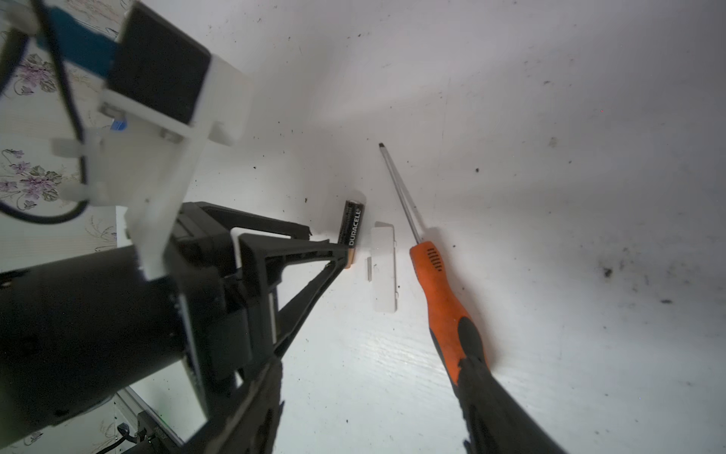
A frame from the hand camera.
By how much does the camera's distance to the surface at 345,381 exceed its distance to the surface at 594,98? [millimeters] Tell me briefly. 85 mm farther.
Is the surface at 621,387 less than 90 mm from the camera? Nope
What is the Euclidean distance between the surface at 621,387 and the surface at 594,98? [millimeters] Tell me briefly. About 131 mm apart.
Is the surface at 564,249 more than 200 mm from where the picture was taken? Nope
